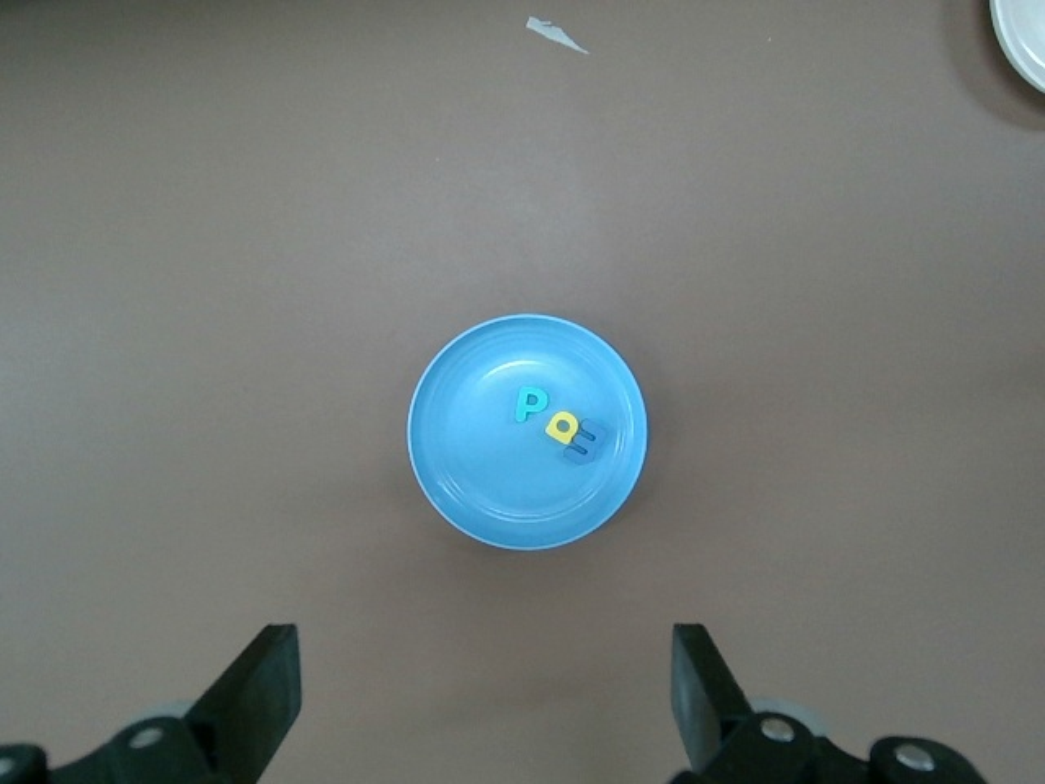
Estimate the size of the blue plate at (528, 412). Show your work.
Real size ≈ 19.7 cm
Edge pixels: (407, 432), (645, 432)
Size in the image = 645 - 407 = 238 px
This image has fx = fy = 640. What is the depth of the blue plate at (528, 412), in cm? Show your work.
Depth = focal length × real size / size in the image = 640 × 19.7 / 238 = 53.0 cm
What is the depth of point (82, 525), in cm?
54.9
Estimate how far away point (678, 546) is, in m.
0.56
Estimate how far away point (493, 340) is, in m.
0.53
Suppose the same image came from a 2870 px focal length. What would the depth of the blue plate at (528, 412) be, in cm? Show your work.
Depth = focal length × real size / size in the image = 2870 × 19.7 / 238 = 237.6 cm
